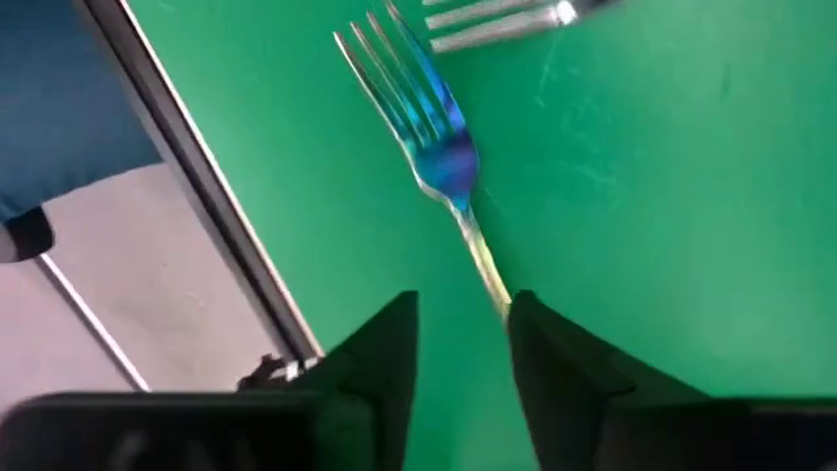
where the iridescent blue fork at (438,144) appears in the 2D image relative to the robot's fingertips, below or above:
Above
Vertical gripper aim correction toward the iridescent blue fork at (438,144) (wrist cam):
Up
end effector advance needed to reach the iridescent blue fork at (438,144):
64mm
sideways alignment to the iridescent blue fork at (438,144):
Left 6mm
